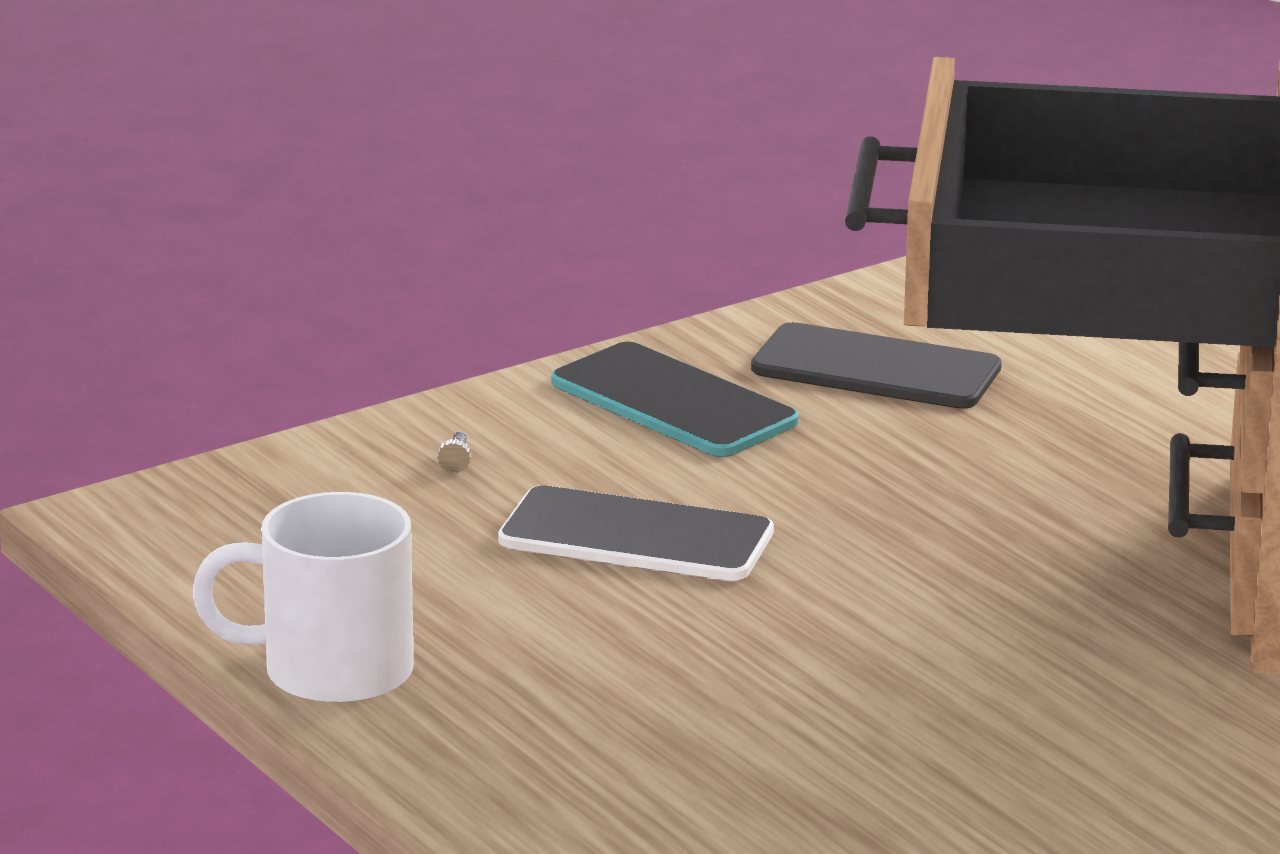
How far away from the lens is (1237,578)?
2.21m

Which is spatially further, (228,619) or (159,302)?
(159,302)

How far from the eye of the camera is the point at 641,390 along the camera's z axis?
250.6 centimetres

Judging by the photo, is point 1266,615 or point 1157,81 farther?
point 1157,81

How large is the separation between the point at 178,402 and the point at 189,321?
0.20 m

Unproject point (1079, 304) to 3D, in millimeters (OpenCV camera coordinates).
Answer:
(225, -63, 2159)

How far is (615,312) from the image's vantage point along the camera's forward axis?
445.5 cm

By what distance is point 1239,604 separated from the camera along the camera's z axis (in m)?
2.22

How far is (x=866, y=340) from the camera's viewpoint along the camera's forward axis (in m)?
2.57

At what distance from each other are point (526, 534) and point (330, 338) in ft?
6.81

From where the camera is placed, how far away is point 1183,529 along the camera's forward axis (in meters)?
2.26

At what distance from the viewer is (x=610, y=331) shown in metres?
4.41

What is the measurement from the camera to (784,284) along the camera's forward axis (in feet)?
14.84

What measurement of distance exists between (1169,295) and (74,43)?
3196mm

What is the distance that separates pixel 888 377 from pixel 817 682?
0.36m

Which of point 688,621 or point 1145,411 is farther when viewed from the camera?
point 1145,411

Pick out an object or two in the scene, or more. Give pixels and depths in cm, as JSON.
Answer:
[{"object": "bolt", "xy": [455, 453], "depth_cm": 241.8}, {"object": "mug", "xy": [326, 596], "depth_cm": 215.6}]

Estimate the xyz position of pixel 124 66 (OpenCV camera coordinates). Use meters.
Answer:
(-0.625, -0.437, 5.100)
